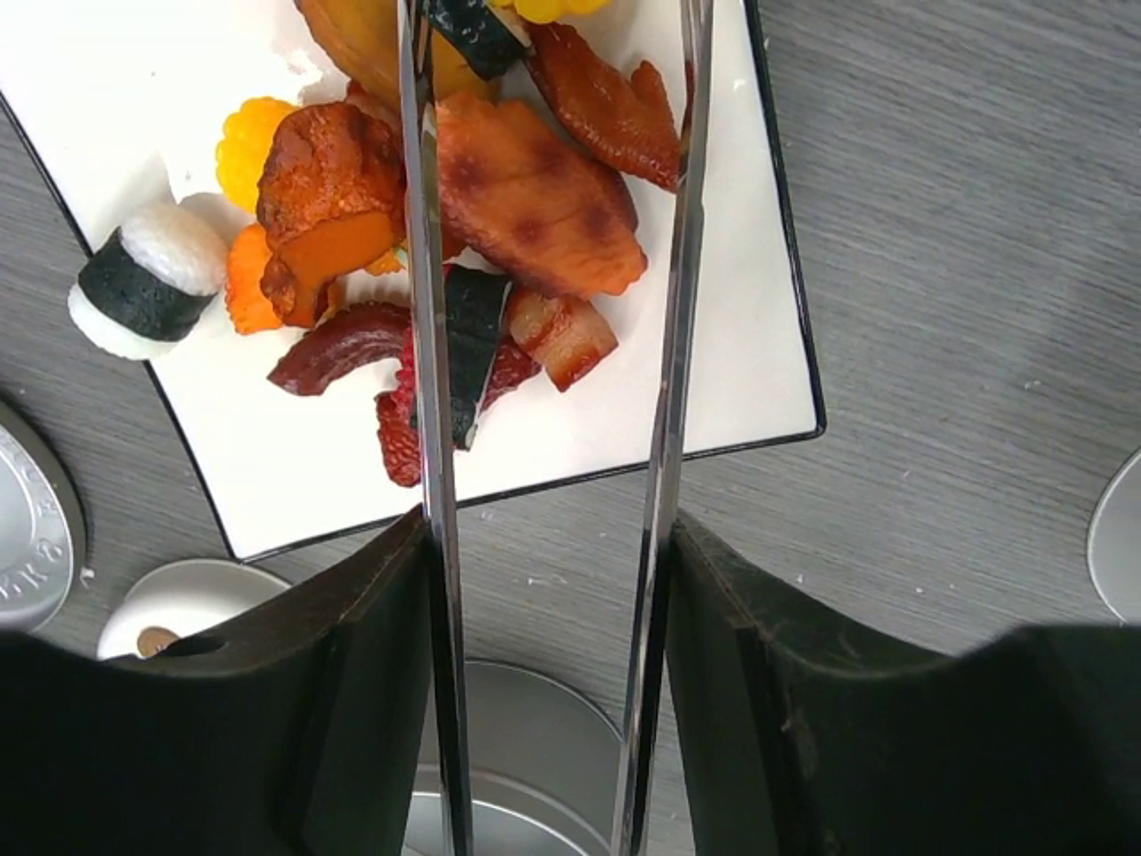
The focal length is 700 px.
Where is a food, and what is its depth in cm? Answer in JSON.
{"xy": [145, 289], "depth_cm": 19.9}
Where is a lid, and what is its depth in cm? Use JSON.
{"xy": [41, 516], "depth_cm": 28.7}
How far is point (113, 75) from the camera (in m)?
0.204
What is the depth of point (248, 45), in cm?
19.9
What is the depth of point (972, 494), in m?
0.246
